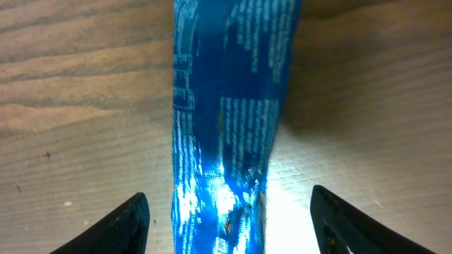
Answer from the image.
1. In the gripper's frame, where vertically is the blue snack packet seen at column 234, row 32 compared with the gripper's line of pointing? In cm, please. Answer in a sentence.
Shift 6.7cm up to line up.
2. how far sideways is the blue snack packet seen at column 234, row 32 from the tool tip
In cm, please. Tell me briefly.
Approximately 0.4cm right.
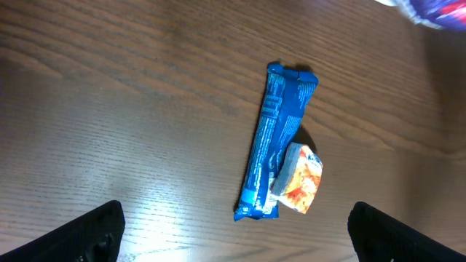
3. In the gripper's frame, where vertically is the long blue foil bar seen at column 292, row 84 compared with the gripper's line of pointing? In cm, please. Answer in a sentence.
Shift 0.2cm up to line up.
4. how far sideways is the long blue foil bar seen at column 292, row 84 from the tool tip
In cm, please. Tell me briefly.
Approximately 6.6cm right.
